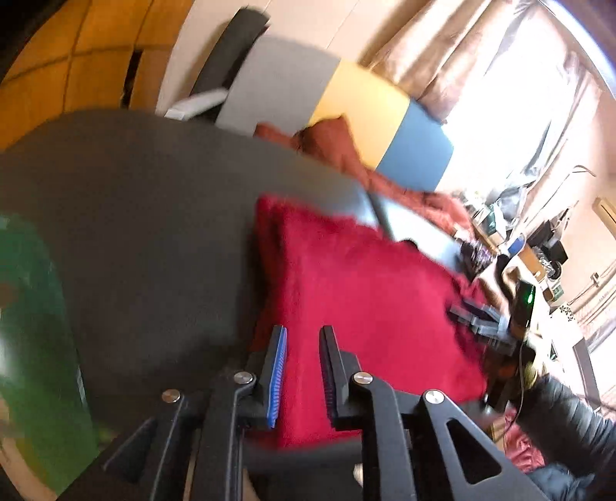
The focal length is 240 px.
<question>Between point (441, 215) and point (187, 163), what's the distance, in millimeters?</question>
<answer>780 mm</answer>
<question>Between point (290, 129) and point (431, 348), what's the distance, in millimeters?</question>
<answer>962 mm</answer>
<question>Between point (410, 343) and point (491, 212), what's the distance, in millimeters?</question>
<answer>1631 mm</answer>
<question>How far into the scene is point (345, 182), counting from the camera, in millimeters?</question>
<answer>513 mm</answer>
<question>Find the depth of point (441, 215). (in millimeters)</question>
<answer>718 mm</answer>
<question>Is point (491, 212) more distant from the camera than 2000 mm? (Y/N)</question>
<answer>N</answer>
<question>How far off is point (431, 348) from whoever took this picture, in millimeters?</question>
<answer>231 mm</answer>
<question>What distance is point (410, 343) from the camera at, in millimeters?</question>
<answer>224 mm</answer>
